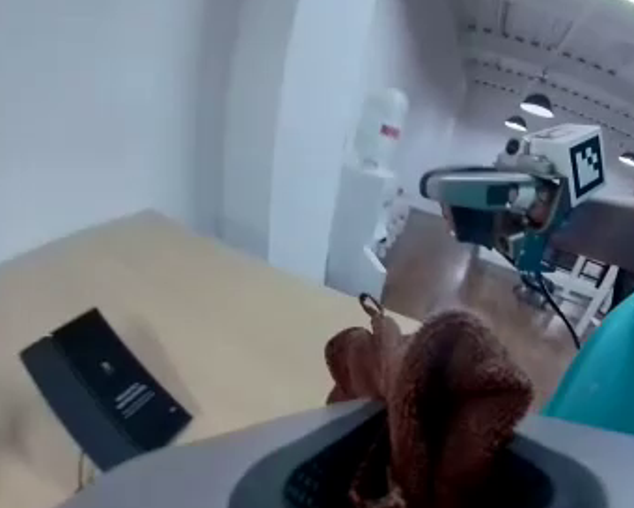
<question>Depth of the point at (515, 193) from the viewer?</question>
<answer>Somewhere near 21 cm.</answer>
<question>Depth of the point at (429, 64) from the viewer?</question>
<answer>Somewhere near 247 cm.</answer>
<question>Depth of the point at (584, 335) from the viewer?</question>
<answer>Somewhere near 153 cm.</answer>
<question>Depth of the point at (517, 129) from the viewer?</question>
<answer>Somewhere near 373 cm.</answer>
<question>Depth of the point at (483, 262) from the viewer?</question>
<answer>Somewhere near 261 cm.</answer>
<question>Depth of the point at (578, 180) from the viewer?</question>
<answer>Somewhere near 19 cm.</answer>
